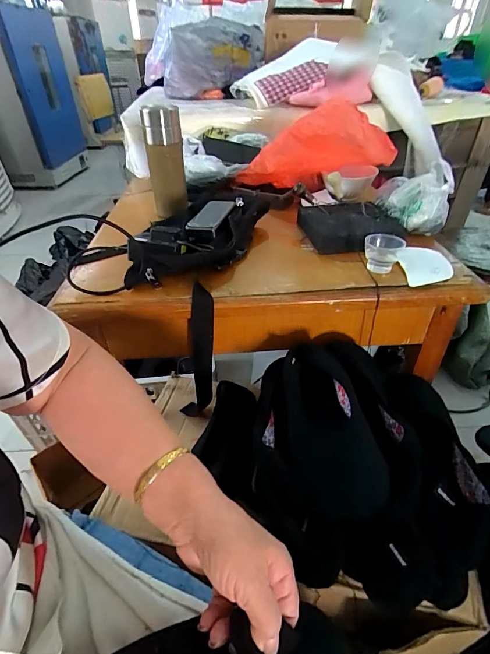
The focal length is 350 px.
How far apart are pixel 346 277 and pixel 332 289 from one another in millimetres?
40

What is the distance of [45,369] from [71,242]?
1.596 metres

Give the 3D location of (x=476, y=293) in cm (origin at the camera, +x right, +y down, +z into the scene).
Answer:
(33.1, -4.8, 50.1)

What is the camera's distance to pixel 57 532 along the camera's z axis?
36.0 cm

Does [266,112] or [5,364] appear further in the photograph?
[266,112]

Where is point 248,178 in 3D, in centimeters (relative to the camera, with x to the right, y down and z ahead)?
(0.8, -32.7, 77.4)

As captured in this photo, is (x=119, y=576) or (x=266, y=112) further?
(x=266, y=112)

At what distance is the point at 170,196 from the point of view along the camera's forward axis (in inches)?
28.32

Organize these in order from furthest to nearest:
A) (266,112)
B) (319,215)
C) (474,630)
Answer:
(266,112)
(319,215)
(474,630)

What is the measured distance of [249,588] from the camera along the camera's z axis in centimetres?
25.0

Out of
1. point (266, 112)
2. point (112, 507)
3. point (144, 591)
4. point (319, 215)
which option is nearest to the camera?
point (144, 591)

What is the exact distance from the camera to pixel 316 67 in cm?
87.8

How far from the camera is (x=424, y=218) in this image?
1.966ft

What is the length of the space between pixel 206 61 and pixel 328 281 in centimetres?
92.9

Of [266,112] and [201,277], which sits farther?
[266,112]

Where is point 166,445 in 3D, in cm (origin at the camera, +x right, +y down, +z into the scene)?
(-6.8, 10.3, 30.4)

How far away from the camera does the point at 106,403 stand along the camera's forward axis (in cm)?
30.9

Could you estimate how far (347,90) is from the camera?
0.913 m

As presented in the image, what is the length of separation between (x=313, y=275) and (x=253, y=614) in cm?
40.4

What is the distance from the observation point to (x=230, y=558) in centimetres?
25.7

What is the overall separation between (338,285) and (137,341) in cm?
30.8

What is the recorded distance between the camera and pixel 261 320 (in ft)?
1.663

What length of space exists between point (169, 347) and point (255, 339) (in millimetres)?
134
